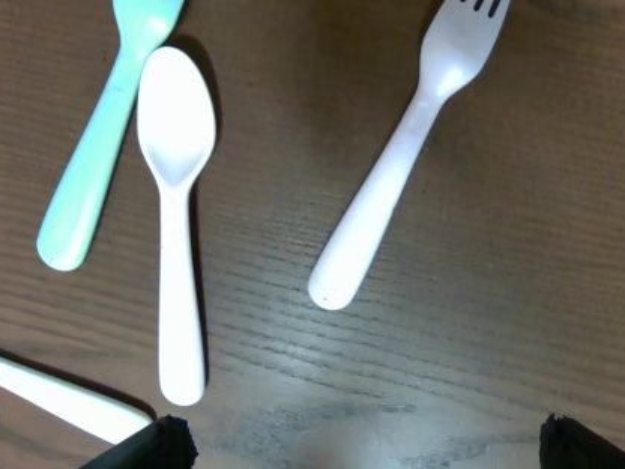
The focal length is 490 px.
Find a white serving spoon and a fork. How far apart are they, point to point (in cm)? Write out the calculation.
White serving spoon: at (175, 110), depth ~ 19.8 cm
Fork: at (466, 24), depth ~ 18.6 cm
Difference in the image plane ~ 12.0 cm
Depth difference = 19.8 - 18.6 = 1.2 cm
Total distance = sqrt(difference in the image plane**2 + depth difference**2) = sqrt(12.0**2 + 1.2**2) = 12.1 cm
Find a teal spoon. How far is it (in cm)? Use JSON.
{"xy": [84, 196], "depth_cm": 21.1}
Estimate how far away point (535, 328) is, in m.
0.229
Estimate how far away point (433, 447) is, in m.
0.246
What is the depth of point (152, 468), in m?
0.083
